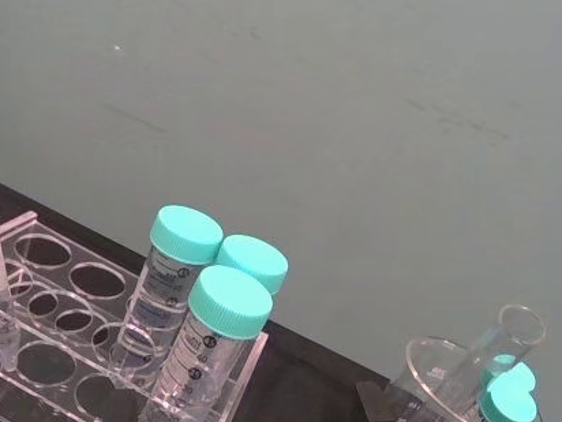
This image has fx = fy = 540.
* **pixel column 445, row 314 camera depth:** 77.7 centimetres.
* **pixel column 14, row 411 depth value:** 28.1 centimetres.
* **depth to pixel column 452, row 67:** 65.7 centimetres.
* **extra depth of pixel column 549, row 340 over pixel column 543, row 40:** 12.3 centimetres.
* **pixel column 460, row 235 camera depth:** 72.7 centimetres.
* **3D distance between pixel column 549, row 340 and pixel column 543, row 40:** 38.8 centimetres.
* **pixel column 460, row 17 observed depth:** 63.6 centimetres.
